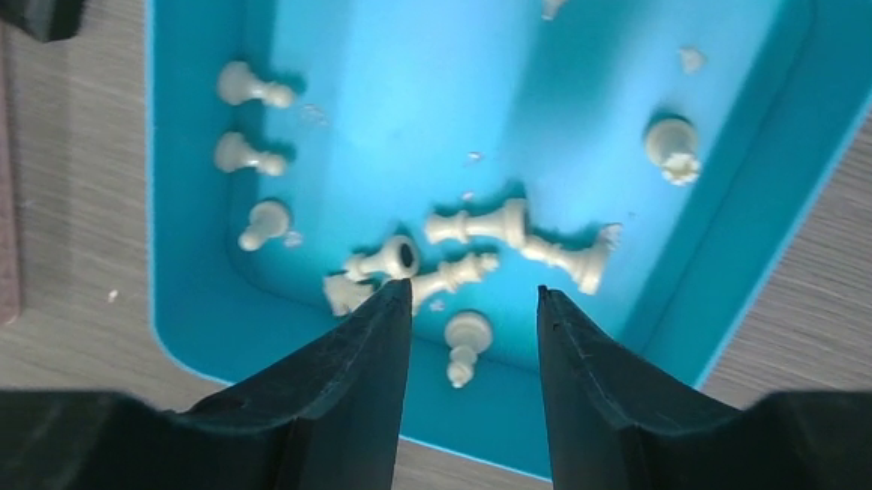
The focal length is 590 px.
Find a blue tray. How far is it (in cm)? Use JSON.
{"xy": [418, 66], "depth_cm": 20.7}
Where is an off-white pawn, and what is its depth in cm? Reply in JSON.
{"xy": [238, 84], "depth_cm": 20.5}
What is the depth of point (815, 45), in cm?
17.6
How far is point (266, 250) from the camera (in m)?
0.25
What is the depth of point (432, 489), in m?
0.31
